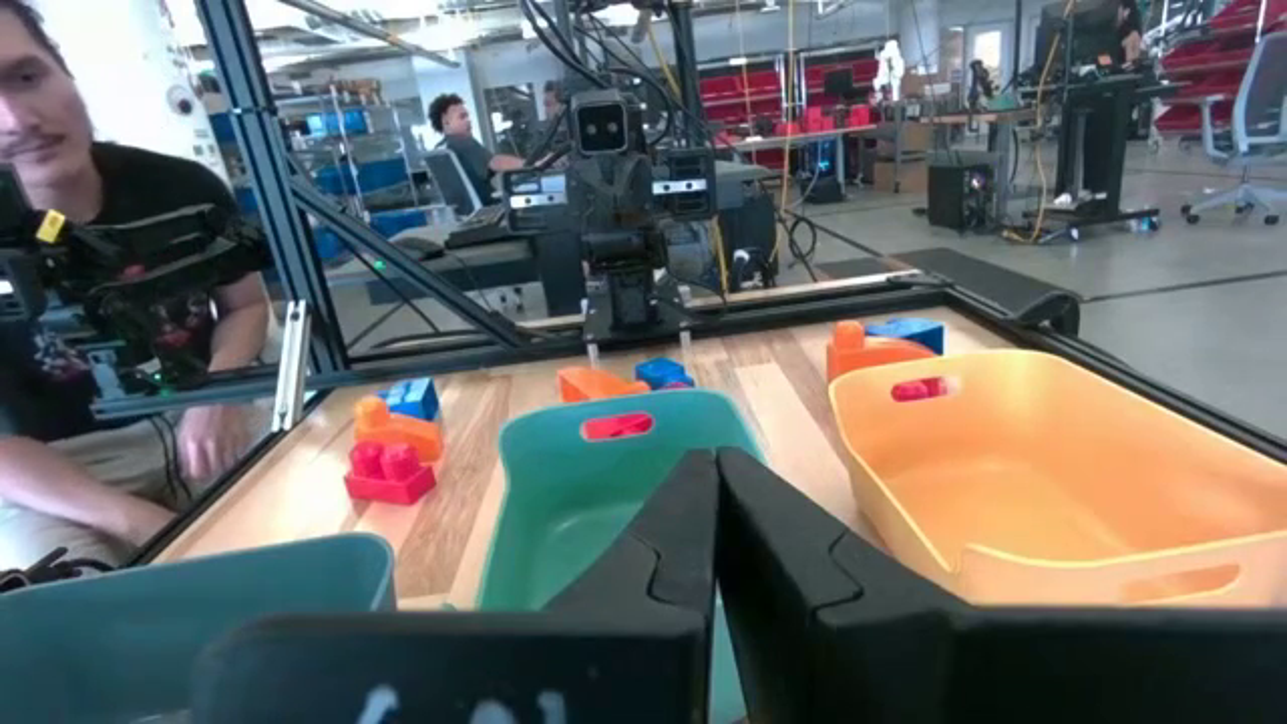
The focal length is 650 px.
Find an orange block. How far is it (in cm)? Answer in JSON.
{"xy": [383, 425], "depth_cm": 53.8}
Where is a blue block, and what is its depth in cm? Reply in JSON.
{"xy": [917, 330], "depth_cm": 61.1}
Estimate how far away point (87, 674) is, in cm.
30.4
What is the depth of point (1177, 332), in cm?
258.5
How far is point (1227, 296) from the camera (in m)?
2.88
